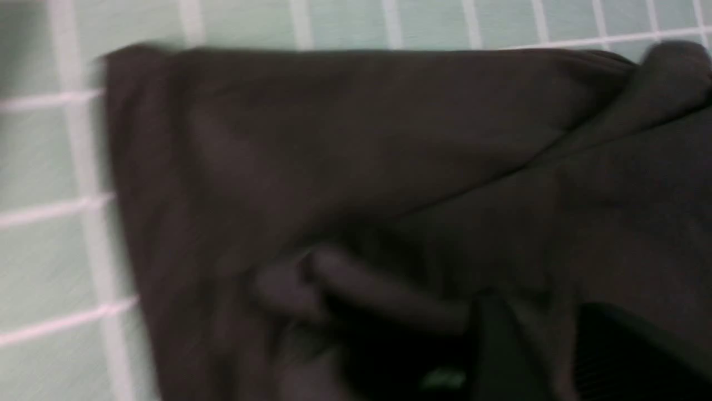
For point x=423, y=170 versus point x=142, y=94, the deeper object is point x=423, y=170.
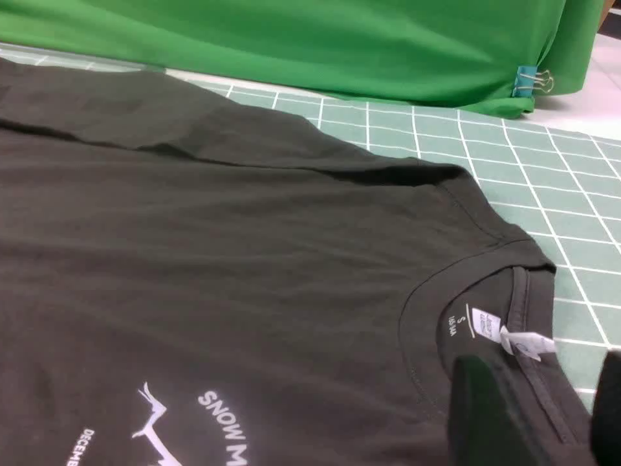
For point x=491, y=287 versus point x=47, y=94, the deeper object is point x=47, y=94.
